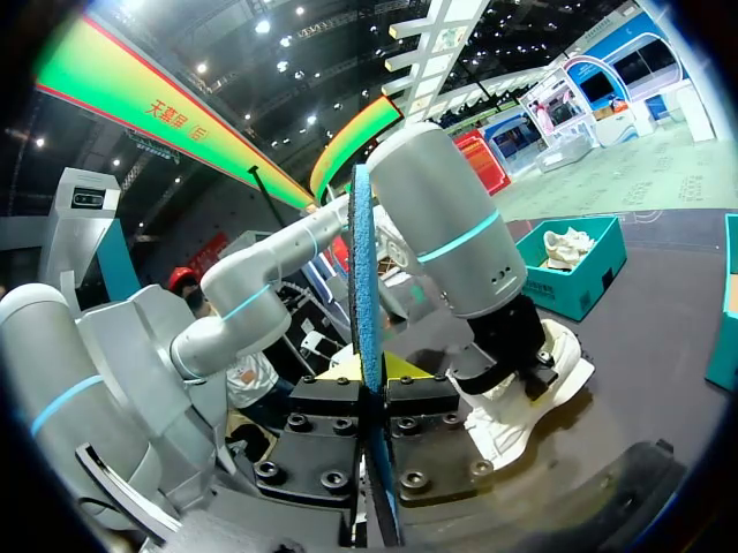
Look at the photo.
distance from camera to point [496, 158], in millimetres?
about 6764 millimetres
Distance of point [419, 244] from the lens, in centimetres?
about 22.3 centimetres
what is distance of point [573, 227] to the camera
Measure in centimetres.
about 61.5 centimetres
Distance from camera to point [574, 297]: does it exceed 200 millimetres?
yep
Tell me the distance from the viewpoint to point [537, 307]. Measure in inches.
about 23.9 inches
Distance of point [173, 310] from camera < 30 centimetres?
nope
